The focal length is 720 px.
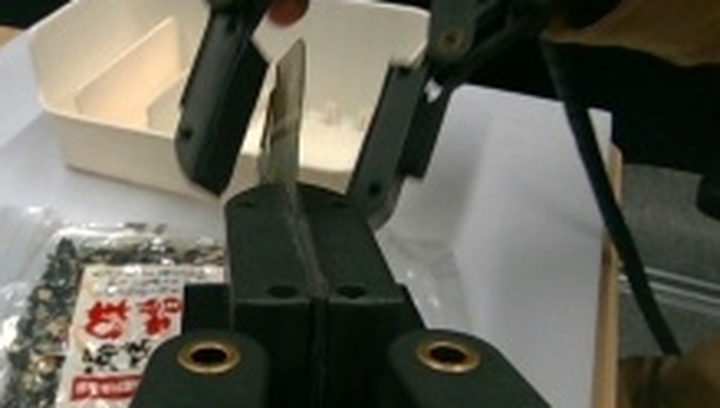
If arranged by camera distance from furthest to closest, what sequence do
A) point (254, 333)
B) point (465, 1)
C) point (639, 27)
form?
point (639, 27)
point (465, 1)
point (254, 333)

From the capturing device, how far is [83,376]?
314 mm

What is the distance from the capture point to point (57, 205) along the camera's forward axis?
43.9cm

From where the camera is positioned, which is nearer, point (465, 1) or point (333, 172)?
point (465, 1)

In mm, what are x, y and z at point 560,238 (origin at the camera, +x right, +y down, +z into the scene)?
(120, 23, 462)

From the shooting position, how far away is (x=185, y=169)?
0.17 m

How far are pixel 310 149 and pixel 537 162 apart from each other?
0.16 metres

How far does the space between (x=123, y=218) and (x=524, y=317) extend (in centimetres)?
24.4

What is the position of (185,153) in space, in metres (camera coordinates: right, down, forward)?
(-0.041, -0.012, 0.167)

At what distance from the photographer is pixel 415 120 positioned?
0.16m

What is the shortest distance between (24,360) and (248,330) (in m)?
0.28

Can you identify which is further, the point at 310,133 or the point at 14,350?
the point at 310,133

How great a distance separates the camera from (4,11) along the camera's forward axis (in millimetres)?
1326

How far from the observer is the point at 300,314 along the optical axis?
8.4cm

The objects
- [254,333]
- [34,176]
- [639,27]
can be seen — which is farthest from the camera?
[34,176]

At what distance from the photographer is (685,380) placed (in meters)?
0.41

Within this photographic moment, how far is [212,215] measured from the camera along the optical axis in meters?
0.44

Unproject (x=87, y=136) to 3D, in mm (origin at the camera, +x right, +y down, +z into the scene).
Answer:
(-173, -43, 438)

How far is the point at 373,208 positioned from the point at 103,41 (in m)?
0.40

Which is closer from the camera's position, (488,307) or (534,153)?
(488,307)

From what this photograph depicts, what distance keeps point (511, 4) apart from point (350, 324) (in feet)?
0.36

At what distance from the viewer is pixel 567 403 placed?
1.171ft

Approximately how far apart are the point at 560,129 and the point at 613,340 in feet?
0.69
